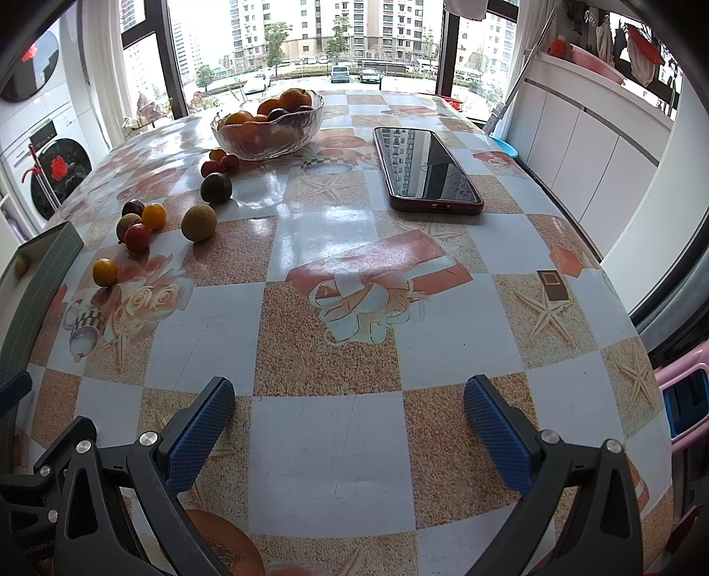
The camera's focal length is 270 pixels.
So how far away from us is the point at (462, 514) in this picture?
Approximately 0.079 meters.
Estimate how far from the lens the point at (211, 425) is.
Roughly 0.085 meters from the viewpoint.
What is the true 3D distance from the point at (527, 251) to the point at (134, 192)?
Looks like 0.407 meters.
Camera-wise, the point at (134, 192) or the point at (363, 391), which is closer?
The point at (363, 391) is closer.
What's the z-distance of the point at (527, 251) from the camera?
The depth is 0.162 meters.
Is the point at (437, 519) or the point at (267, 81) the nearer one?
It's the point at (437, 519).
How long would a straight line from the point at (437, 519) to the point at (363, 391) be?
0.066 meters
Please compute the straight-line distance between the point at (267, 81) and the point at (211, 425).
It comes to 3.789 meters.
